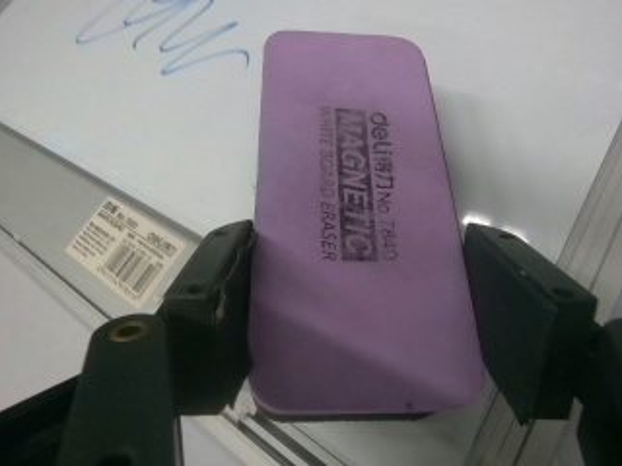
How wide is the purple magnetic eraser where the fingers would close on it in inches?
~1.8 in.

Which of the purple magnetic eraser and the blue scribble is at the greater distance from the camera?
The blue scribble.

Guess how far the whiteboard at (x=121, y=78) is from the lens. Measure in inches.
~9.5 in.

